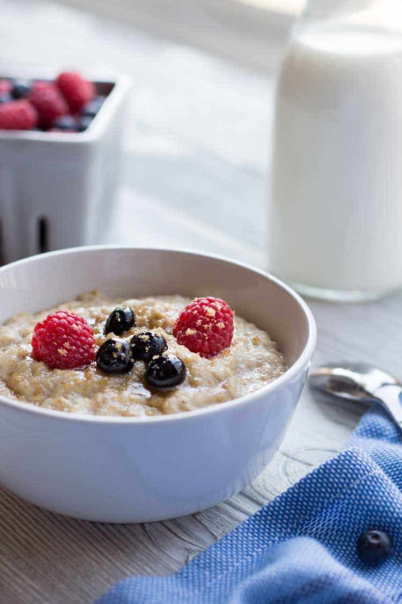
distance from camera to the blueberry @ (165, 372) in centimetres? 39.8 centimetres from the camera.
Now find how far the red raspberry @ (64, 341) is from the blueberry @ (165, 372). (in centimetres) Estimated: 3.8 centimetres.
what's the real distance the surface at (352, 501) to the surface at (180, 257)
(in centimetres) It's about 13.1 centimetres.
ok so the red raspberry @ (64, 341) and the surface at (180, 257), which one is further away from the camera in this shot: That would be the surface at (180, 257).
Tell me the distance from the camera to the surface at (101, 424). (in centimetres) Close to 36.3 centimetres.
